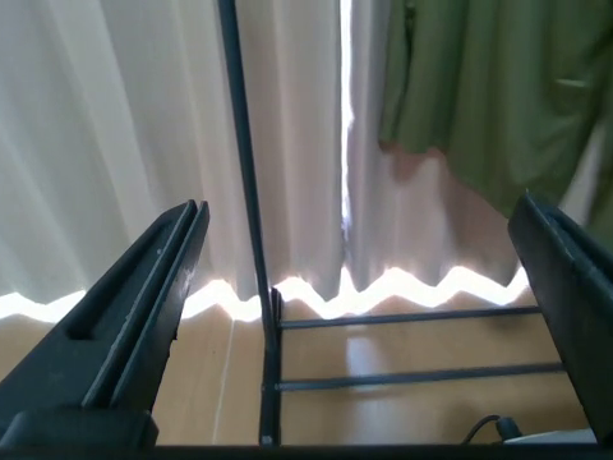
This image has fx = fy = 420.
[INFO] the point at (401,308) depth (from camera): 105.2 cm
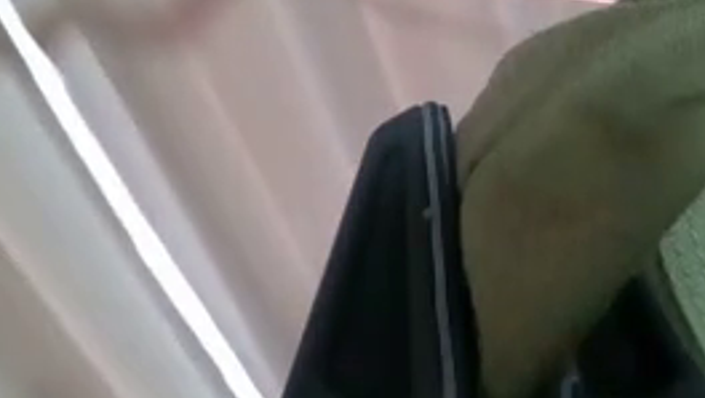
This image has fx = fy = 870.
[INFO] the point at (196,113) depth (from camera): 80.4 cm
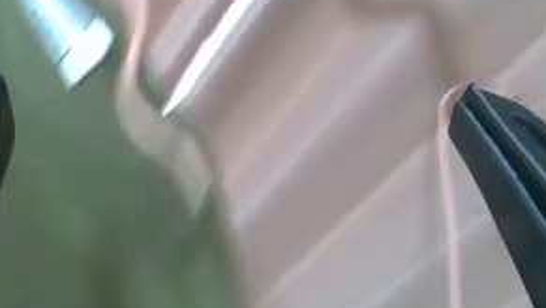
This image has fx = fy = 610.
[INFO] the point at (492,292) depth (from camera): 75.6 cm
